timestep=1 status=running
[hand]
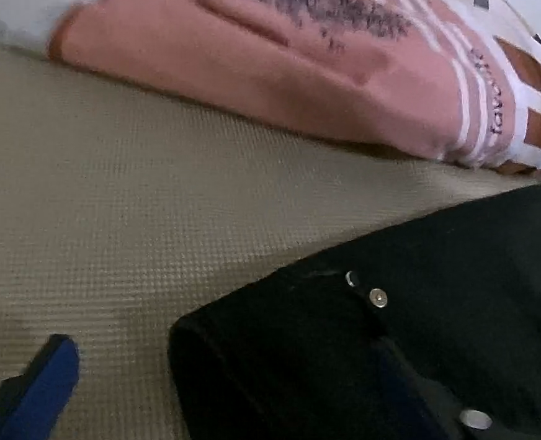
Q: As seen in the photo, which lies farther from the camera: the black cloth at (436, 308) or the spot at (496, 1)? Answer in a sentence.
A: The spot at (496, 1), it's more distant.
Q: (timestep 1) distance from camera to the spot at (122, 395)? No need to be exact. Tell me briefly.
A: About 0.13 m.
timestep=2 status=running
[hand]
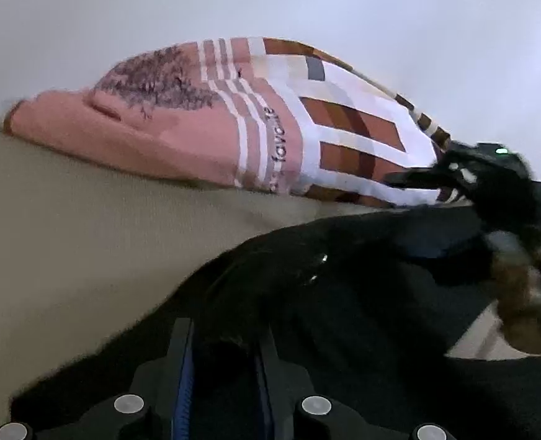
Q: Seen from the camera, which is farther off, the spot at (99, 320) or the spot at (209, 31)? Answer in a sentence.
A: The more distant is the spot at (209, 31).
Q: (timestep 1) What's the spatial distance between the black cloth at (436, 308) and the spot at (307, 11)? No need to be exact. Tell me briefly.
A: Somewhere around 0.20 m.
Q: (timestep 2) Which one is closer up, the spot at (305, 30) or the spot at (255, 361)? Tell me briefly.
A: The spot at (255, 361), by the look of it.
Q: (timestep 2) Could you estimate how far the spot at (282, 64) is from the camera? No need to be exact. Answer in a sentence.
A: The depth is 0.54 m.
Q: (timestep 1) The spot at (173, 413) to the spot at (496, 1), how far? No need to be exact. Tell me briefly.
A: Roughly 0.52 m in a straight line.
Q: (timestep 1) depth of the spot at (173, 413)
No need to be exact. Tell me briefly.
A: 0.13 m.
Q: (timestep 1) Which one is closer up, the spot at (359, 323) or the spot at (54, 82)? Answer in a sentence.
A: The spot at (359, 323) is closer.
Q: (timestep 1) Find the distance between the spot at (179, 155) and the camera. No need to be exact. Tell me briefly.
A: 0.21 m or so.
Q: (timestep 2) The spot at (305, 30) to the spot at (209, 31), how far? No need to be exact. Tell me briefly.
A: About 0.16 m apart.
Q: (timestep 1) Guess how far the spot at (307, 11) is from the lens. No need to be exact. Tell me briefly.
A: About 0.23 m from the camera.
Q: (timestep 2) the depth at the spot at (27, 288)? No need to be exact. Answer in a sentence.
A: It's roughly 0.24 m from the lens.
